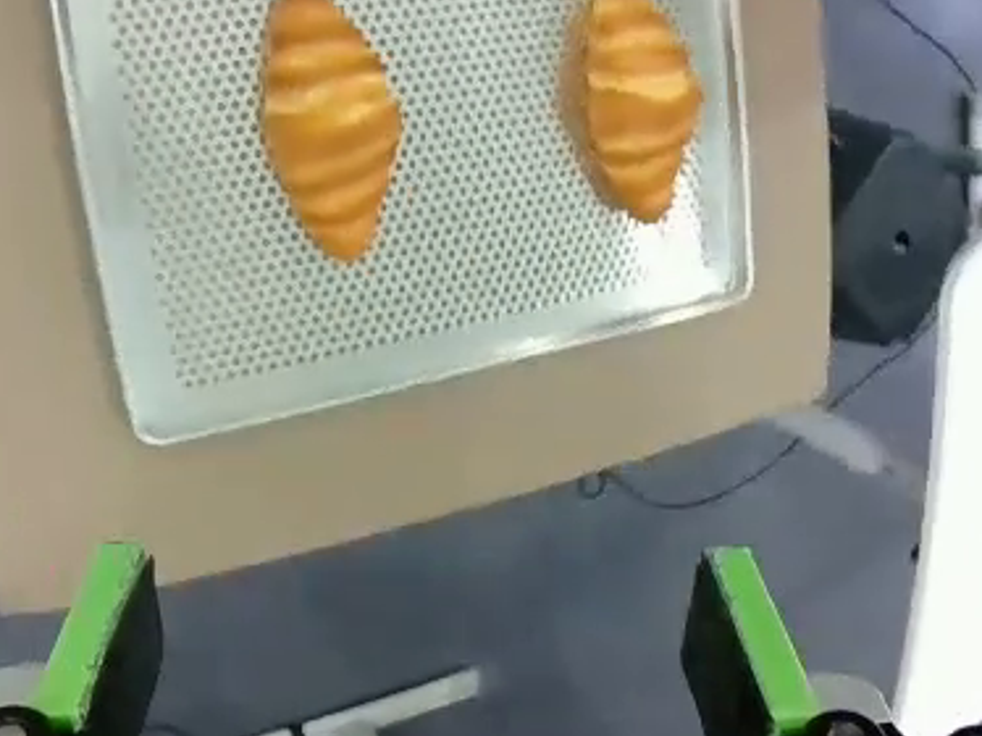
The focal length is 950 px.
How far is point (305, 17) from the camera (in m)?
0.466
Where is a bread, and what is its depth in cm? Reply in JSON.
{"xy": [332, 119], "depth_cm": 46.6}
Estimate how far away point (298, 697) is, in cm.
161.7
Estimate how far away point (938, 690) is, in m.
0.843
